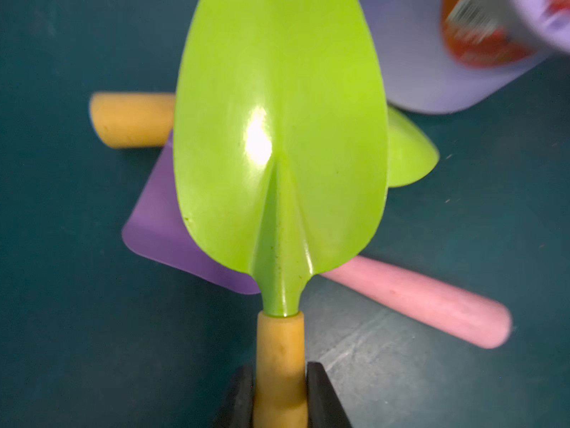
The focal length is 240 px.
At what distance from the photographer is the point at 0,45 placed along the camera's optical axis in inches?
5.49

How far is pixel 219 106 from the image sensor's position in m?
0.078

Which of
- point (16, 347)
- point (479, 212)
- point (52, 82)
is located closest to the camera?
point (16, 347)

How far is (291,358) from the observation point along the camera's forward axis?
74mm

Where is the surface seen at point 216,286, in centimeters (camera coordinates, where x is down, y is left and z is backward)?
(3.8, 3.8, -13.0)

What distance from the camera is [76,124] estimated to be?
0.137m

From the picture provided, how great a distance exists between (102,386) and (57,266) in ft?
0.202

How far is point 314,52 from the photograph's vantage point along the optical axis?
7.8 centimetres

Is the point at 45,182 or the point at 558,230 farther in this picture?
the point at 558,230

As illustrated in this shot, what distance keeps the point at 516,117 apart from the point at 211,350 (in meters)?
0.259

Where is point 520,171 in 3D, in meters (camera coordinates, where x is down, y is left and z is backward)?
(-0.028, -0.170, -0.177)

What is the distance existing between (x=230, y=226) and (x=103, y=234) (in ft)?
0.298

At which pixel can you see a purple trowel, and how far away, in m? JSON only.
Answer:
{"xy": [159, 229], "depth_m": 0.128}

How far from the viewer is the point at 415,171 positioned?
0.147 m

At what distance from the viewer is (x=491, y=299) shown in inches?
6.07

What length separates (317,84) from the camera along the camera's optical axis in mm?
79

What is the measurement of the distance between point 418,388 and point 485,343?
45 mm

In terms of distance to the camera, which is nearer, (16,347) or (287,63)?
(287,63)
